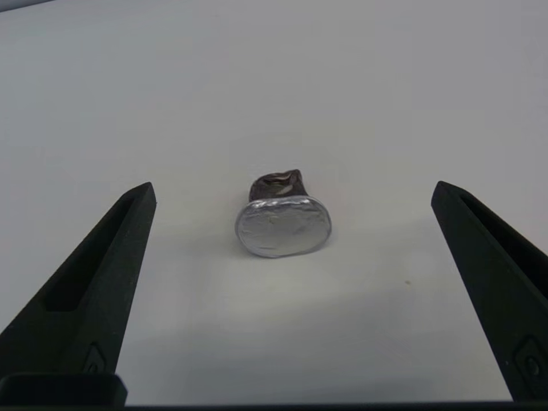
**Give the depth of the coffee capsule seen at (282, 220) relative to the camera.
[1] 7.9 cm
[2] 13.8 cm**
2

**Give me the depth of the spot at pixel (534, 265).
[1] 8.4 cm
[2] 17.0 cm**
1

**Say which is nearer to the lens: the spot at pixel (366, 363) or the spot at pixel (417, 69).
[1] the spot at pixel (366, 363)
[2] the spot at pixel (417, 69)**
1

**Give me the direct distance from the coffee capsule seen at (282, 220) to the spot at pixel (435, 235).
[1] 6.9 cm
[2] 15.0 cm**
1

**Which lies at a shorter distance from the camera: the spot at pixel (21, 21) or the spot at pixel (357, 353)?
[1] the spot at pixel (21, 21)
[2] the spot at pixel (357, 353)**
2

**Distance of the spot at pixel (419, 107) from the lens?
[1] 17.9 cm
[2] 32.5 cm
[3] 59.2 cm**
1

